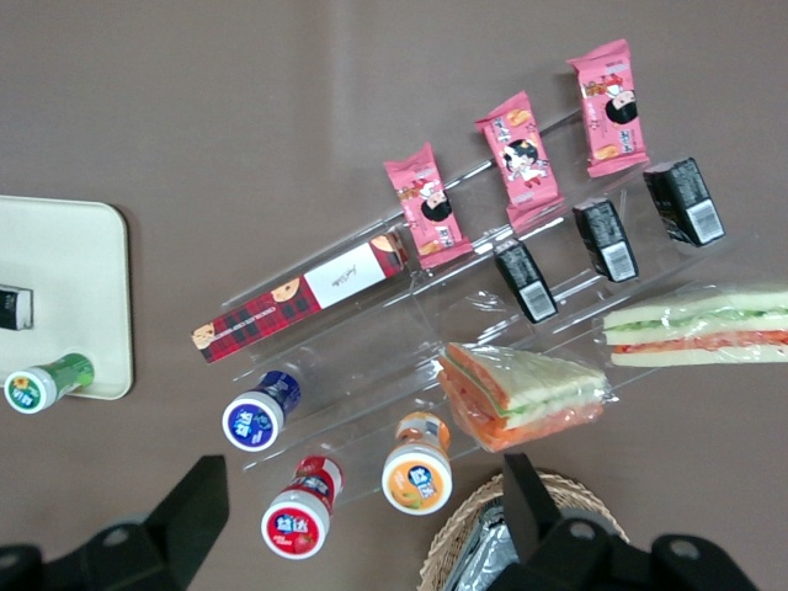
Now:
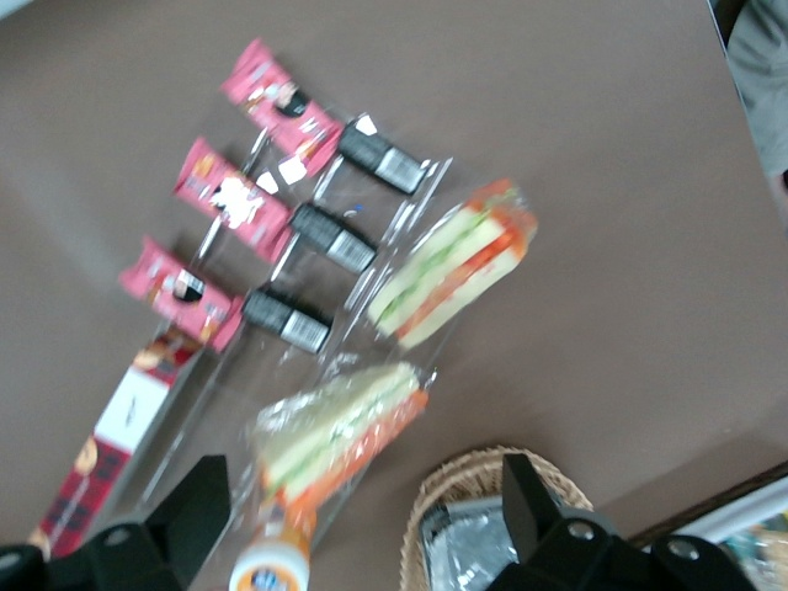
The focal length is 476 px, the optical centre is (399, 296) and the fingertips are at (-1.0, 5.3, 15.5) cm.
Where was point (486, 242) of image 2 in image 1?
out of view
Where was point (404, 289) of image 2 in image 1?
[666, 319]
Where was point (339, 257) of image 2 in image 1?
[606, 260]
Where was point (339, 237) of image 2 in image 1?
[618, 244]
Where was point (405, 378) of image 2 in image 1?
[599, 387]
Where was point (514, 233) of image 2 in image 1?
out of view
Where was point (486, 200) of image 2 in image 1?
out of view
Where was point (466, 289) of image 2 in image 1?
[737, 352]
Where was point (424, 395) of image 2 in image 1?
[601, 409]
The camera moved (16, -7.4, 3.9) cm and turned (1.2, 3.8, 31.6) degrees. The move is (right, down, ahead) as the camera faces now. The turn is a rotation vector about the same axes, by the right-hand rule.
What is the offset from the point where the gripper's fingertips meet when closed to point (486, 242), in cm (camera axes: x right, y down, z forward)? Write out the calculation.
In image 1: out of view, so can't triangulate
Depth by eye ≈ 27.5 cm
Right of the camera = (x − centre x) × depth ÷ focal length = (486 − 399) × 27.5 ÷ 476 = 5.0 cm
Down from the camera = (y − centre y) × depth ÷ focal length = (242 − 296) × 27.5 ÷ 476 = -3.1 cm
Offset = (right, down, depth) − fingertips = (5.0, -3.1, 27.5) − (-1.0, 5.3, 15.5) = (6.0, -8.4, 12.0) cm
Is that point where the fingertips would close? no
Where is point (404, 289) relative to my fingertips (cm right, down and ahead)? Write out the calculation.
In image 1: (666, 319)
Lens distortion: small
Corrected for the turn = (666, 319) rotated by (-1.2, -3.8, -31.6) degrees = (603, 197)
Disparity in x = 603 − 404 = 199 px
Pixels from centre = 603 − 399 = 204 px
Depth = (focal length × move right − pixels from centre × move ahead) ÷ disparity = (476 × 16 − 204 × 3.9) ÷ 199 = (7616 − 795.6) ÷ 199 = 6820.4 ÷ 199 = 34.3 cm
Right of the camera = (x − centre x) × depth ÷ focal length = (404 − 399) × 34.3 ÷ 476 = 0.4 cm
Down from the camera = (y − centre y) × depth ÷ focal length = (289 − 296) × 34.3 ÷ 476 = -0.5 cm
Offset = (right, down, depth) − fingertips = (0.4, -0.5, 34.3) − (-1.0, 5.3, 15.5) = (1.4, -5.8, 18.8) cm
Is that point where the fingertips would close? no
